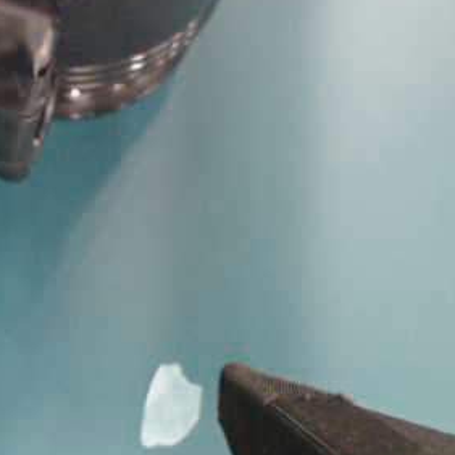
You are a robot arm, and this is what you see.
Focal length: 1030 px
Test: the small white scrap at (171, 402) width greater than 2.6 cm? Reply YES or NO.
NO
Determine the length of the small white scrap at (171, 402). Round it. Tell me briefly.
Judging from the image, the small white scrap at (171, 402) is about 0.02 m long.
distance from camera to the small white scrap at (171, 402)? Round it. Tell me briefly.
The range from the camera to the small white scrap at (171, 402) is 0.22 m.
